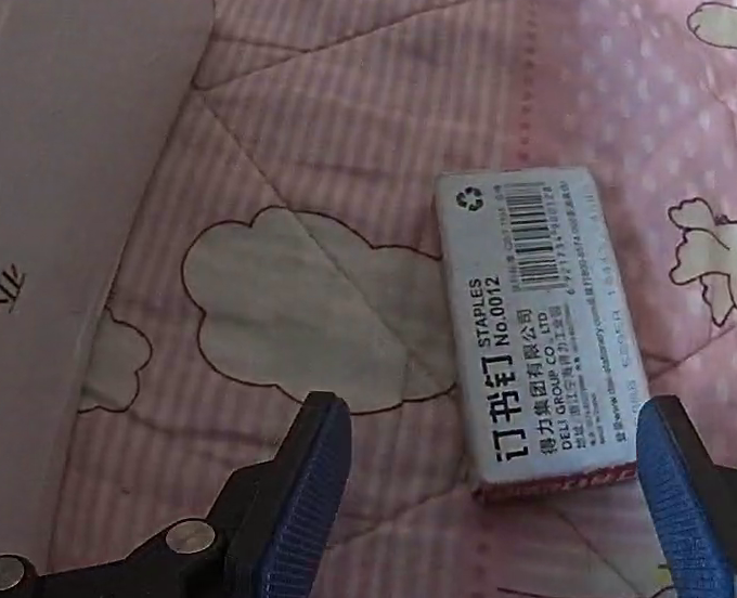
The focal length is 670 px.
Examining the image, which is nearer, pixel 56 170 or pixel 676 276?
pixel 56 170

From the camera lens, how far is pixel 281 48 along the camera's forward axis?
0.180m

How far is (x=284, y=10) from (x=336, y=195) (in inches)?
2.66

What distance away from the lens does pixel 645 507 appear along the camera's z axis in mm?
128

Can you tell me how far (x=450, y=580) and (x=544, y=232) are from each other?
0.075 m

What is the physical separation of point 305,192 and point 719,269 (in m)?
0.104

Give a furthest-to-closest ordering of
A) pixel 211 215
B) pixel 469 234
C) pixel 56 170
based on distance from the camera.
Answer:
1. pixel 211 215
2. pixel 469 234
3. pixel 56 170

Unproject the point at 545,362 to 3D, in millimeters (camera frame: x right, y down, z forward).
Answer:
(34, 13, 127)

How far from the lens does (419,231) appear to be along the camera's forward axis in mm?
156

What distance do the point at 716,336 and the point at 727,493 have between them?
0.072 meters

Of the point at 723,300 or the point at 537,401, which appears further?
the point at 723,300

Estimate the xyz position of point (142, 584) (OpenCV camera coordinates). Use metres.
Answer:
(-0.029, 0.035, 0.073)

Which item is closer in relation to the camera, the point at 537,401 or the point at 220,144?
the point at 537,401

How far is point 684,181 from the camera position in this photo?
15.9 centimetres

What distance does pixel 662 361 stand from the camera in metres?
0.141

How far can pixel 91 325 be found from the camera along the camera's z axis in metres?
0.142

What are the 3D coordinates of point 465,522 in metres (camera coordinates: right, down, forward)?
(0.018, 0.046, 0.130)

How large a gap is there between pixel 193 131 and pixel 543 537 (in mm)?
130

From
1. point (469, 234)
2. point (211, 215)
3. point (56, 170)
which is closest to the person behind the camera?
point (56, 170)

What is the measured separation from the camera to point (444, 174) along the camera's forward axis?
0.146 metres

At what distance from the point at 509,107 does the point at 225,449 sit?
0.363ft

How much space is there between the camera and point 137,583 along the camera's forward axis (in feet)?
0.241

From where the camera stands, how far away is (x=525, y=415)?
0.124 metres
